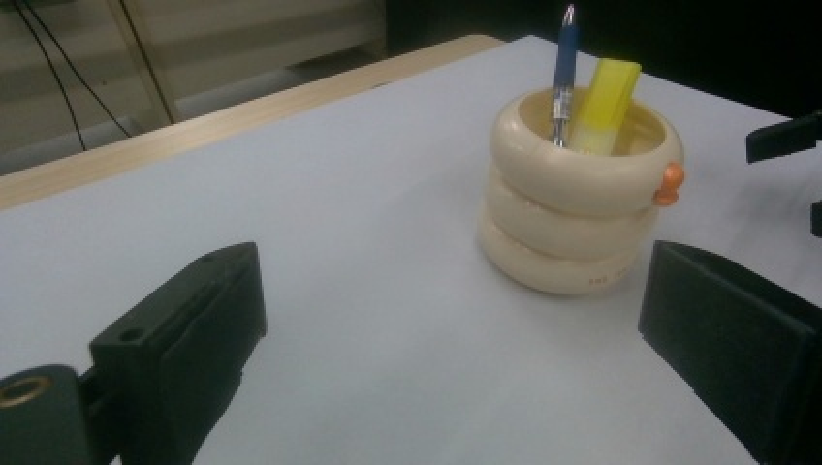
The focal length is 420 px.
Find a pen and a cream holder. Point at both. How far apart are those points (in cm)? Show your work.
Pen: at (567, 55), depth: about 24.7 cm
Cream holder: at (574, 202), depth: about 21.0 cm
Difference in the image plane: about 9.0 cm
Depth difference = 24.7 - 21.0 = 3.7 cm
Total distance = sqrt(difference in the image plane^2 + depth difference^2) = sqrt(9.0^2 + 3.7^2) = 9.7 cm
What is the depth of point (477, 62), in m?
0.533
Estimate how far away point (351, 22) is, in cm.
172.1
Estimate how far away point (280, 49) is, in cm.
157.1
